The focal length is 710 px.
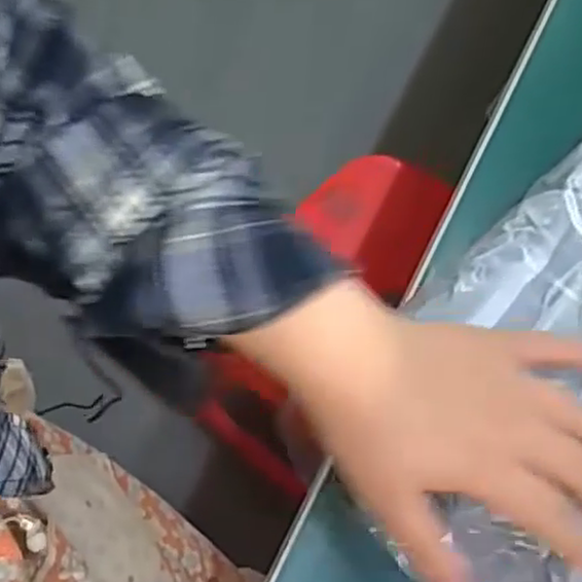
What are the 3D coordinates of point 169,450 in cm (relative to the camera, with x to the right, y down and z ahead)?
(-19.2, 25.2, 106.2)

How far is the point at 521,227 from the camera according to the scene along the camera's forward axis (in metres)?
0.374

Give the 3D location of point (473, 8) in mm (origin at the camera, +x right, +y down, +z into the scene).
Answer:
(375, -589, 1642)

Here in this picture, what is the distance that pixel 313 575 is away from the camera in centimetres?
36.2

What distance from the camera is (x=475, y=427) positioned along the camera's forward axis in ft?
0.987

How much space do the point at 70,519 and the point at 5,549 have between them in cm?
7.6

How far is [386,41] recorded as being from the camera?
172.9 cm

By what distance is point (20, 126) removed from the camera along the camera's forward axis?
0.883 feet

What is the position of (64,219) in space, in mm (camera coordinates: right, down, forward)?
(-90, -27, 272)

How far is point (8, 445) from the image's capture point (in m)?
0.250

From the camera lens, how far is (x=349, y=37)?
1755mm

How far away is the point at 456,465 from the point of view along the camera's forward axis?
0.963ft

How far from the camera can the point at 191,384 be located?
0.324 metres
